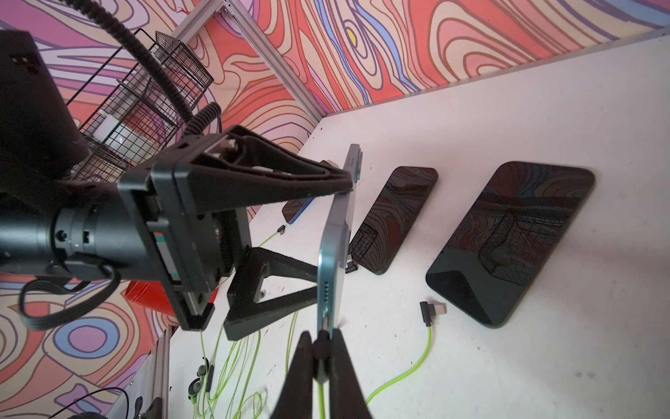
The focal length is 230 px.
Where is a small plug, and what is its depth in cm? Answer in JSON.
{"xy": [431, 309], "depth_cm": 22.2}
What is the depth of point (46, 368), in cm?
53.1
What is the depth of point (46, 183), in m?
0.130
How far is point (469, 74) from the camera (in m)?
0.397
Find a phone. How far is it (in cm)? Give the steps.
Pixel: (375, 243)
Edges: (362, 266), (419, 167)
Size in pixels = sqrt((419 - 362)^2 + (266 - 167)^2) = 114 px
True size: about 15.0 cm
Distance = focal length * true size / size in pixels = 230 * 15.0 / 114 = 30.3 cm
